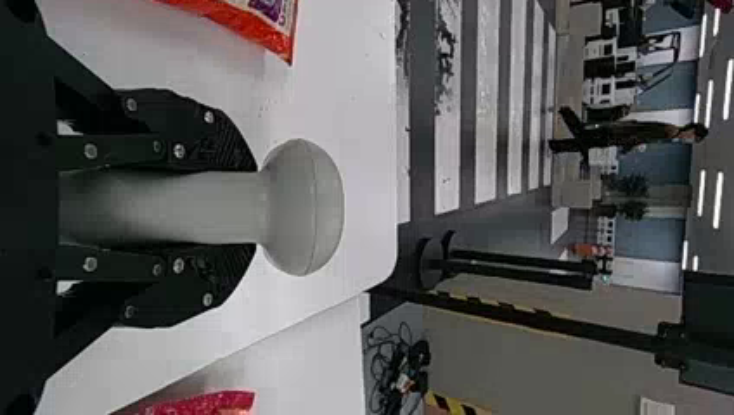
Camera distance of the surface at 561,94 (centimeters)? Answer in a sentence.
Measured from the camera, the surface at 561,94 is 594.9 centimeters away.

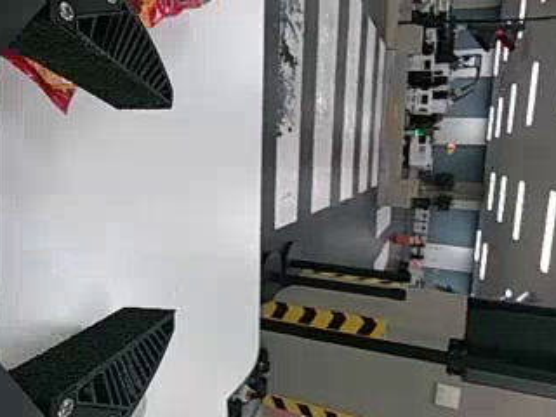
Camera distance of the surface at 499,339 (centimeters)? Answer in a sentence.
Measured from the camera, the surface at 499,339 is 130.3 centimeters away.

